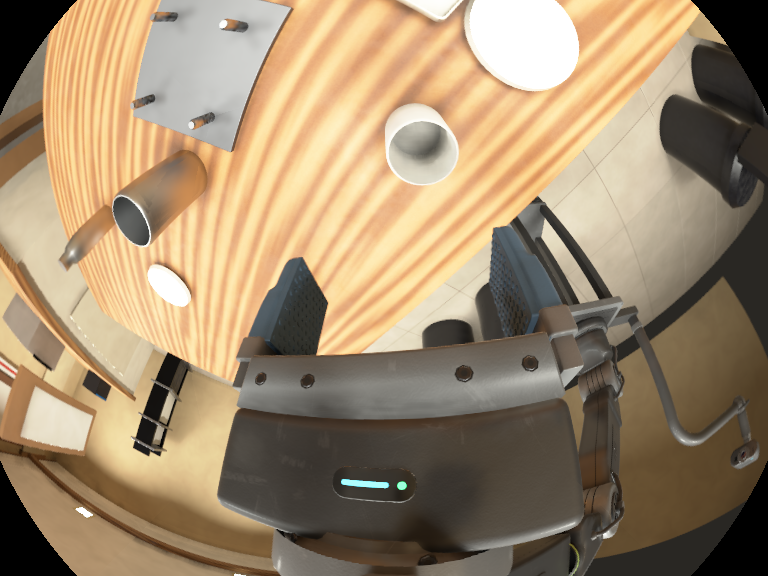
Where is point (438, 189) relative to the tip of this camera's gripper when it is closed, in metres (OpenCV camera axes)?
(0.083, -0.155, 0.266)

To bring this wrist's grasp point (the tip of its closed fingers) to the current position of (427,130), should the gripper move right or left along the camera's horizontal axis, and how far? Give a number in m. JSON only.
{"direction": "right", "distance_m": 0.056}

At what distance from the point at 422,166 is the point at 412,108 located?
3.20 inches

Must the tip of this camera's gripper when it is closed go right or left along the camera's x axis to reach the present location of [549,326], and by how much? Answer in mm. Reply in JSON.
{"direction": "right", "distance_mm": 43}

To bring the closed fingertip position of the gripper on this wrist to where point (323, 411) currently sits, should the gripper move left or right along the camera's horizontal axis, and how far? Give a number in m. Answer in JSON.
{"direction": "left", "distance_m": 0.024}

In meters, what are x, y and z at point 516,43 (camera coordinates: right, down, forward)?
(0.176, -0.324, 0.189)

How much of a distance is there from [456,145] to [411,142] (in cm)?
12.8

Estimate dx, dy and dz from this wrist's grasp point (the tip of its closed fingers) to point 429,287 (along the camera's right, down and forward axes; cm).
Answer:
(9.5, 0.9, 43.8)

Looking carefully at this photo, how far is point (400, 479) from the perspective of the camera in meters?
0.04

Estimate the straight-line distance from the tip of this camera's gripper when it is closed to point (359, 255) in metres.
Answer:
0.39

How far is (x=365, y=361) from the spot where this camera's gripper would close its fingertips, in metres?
0.07

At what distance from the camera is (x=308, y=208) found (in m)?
0.43

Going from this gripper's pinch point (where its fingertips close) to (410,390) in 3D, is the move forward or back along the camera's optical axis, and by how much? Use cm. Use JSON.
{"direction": "back", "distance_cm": 7.1}

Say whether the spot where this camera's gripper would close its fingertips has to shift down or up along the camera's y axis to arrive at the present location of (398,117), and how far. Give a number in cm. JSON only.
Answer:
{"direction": "up", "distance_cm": 19.3}

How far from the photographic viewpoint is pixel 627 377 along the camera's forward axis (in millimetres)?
2450

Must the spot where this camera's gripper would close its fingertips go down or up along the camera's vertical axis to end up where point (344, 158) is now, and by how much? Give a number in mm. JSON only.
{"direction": "up", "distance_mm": 196}

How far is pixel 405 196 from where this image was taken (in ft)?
1.35

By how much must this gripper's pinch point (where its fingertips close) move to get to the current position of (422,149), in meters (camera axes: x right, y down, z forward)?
(0.050, -0.201, 0.213)

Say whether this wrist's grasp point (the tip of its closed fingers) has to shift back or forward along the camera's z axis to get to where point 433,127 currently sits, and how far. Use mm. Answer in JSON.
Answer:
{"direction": "forward", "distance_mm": 186}

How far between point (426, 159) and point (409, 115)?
9.9 centimetres
